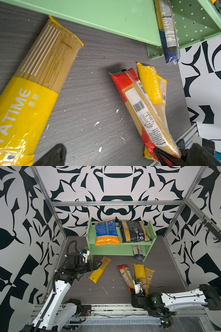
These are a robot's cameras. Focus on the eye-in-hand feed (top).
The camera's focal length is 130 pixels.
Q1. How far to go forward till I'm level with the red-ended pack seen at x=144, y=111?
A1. 0.207 m

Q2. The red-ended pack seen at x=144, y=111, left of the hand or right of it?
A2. Right

